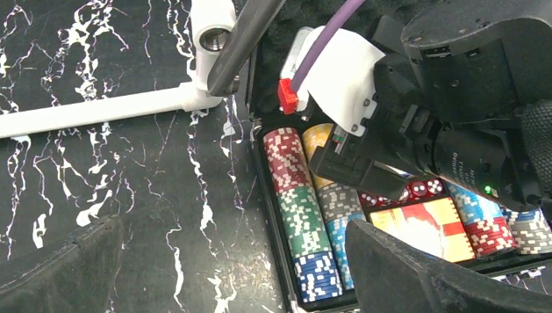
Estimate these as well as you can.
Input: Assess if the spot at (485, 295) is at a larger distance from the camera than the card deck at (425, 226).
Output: no
